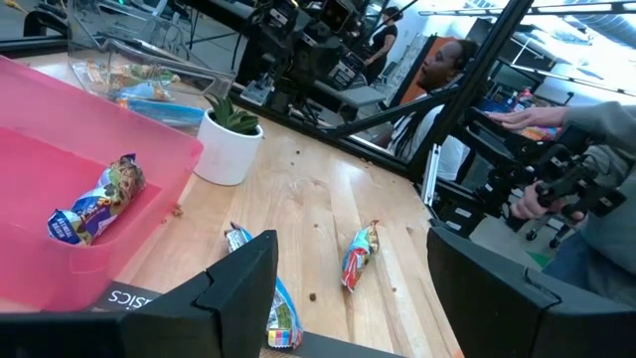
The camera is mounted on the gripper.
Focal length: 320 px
<question>If y counts upward from the bottom of the image, does min(y of the Chewy bar at pixel <78, 224>, y of the wrapper at pixel <283, 328>) equal the y of the Chewy bar at pixel <78, 224>? Format: JSON</question>
<answer>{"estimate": "no"}</answer>
<question>If this photo were mirrored by mistake, on which side of the Chewy bar at pixel <78, 224> would the wrapper at pixel <283, 328> appear, right or left? Format: JSON</question>
<answer>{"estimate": "left"}</answer>
<question>If the wrapper at pixel <283, 328> started tipping sideways toward the Chewy bar at pixel <78, 224>, which side of the wrapper at pixel <283, 328>, right or left as the camera sees it, would need a brace? Format: JSON</question>
<answer>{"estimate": "left"}</answer>
